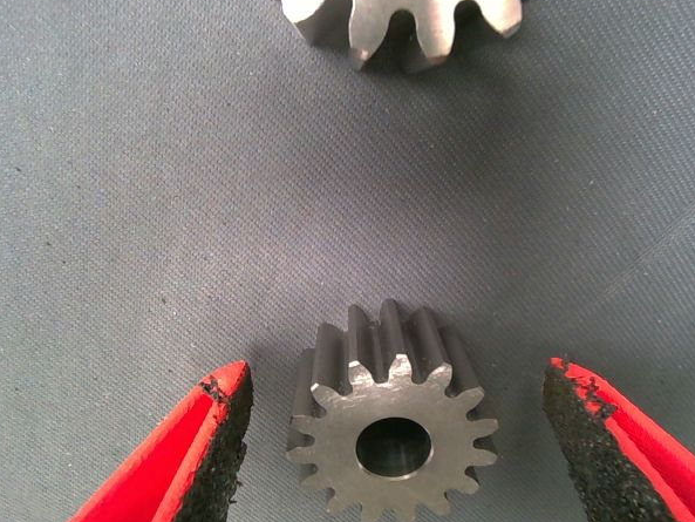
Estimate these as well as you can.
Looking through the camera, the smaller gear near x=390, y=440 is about 100mm away.
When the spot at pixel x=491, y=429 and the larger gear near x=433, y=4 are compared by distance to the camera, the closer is the larger gear near x=433, y=4.
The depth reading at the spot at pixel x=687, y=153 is 94mm.
